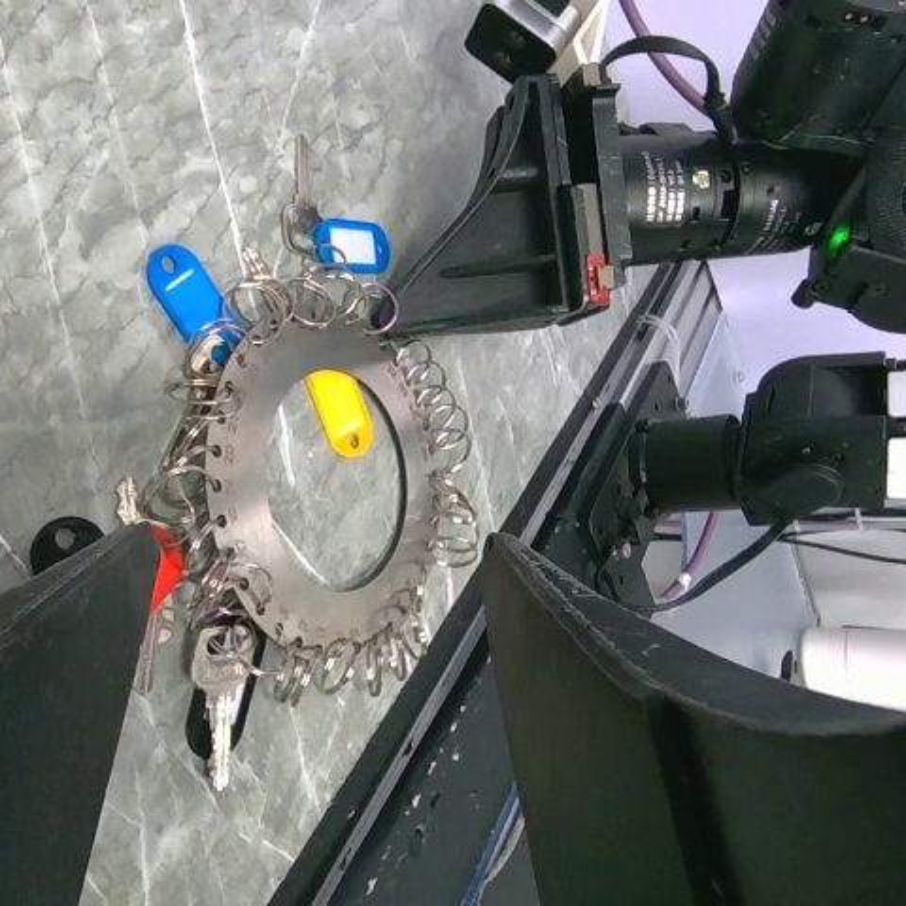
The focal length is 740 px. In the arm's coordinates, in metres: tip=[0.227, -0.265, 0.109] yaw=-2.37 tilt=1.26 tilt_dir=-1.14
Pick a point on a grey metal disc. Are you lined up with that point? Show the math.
Grey metal disc: at (238, 512)
Spot straight below the gripper: (80, 569)
Offset right in the image ≈ 0.056 m
Offset up in the image ≈ 0.023 m
Image right, in the arm's axes = (cos(yaw), sin(yaw)) = (cos(-2.37), sin(-2.37)) = (-0.717, -0.697)
Image up, in the arm's axes = (-sin(yaw), cos(yaw)) = (0.697, -0.717)
Move = offset right * image right + offset up * image up = 0.056 * (-0.717, -0.697) + 0.023 * (0.697, -0.717) = (-0.024, -0.056) m
New position = tip + move = (0.227, -0.265) + (-0.024, -0.056) = (0.203, -0.321) m
Distance to move = sqrt((-0.024)^2 + (-0.056)^2) = 0.061 m
Lined up (within 0.02 m)? 0.061 >= 0.02, so no
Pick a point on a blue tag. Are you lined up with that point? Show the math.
Blue tag: at (191, 295)
Spot straight below the gripper: (80, 569)
Offset right in the image ≈ 0.027 m
Offset up in the image ≈ 0.094 m
Image right, in the arm's axes = (cos(yaw), sin(yaw)) = (cos(-2.37), sin(-2.37)) = (-0.717, -0.697)
Image up, in the arm's axes = (-sin(yaw), cos(yaw)) = (0.697, -0.717)
Move = offset right * image right + offset up * image up = 0.027 * (-0.717, -0.697) + 0.094 * (0.697, -0.717) = (0.046, -0.086) m
New position = tip + move = (0.227, -0.265) + (0.046, -0.086) = (0.273, -0.351) m
Distance to move = sqrt(0.046^2 + (-0.086)^2) = 0.098 m
Lined up (within 0.02 m)? 0.098 >= 0.02, so no
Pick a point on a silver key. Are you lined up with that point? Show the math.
Silver key: at (218, 689)
Spot straight below the gripper: (80, 569)
Offset right in the image ≈ 0.054 m
Offset up in the image ≈ -0.036 m
Image right, in the arm's axes = (cos(yaw), sin(yaw)) = (cos(-2.37), sin(-2.37)) = (-0.717, -0.697)
Image up, in the arm's axes = (-sin(yaw), cos(yaw)) = (0.697, -0.717)
Move = offset right * image right + offset up * image up = 0.054 * (-0.717, -0.697) + (-0.036) * (0.697, -0.717) = (-0.064, -0.012) m
New position = tip + move = (0.227, -0.265) + (-0.064, -0.012) = (0.163, -0.277) m
Distance to move = sqrt((-0.064)^2 + (-0.012)^2) = 0.065 m
Lined up (within 0.02 m)? 0.065 >= 0.02, so no
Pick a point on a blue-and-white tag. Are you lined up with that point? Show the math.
Blue-and-white tag: at (352, 244)
Spot straight below the gripper: (80, 569)
Offset right in the image ≈ 0.102 m
Offset up in the image ≈ 0.142 m
Image right, in the arm's axes = (cos(yaw), sin(yaw)) = (cos(-2.37), sin(-2.37)) = (-0.717, -0.697)
Image up, in the arm's axes = (-sin(yaw), cos(yaw)) = (0.697, -0.717)
Move = offset right * image right + offset up * image up = 0.102 * (-0.717, -0.697) + 0.142 * (0.697, -0.717) = (0.026, -0.173) m
New position = tip + move = (0.227, -0.265) + (0.026, -0.173) = (0.253, -0.438) m
Distance to move = sqrt(0.026^2 + (-0.173)^2) = 0.175 m
Lined up (within 0.02 m)? 0.175 >= 0.02, so no
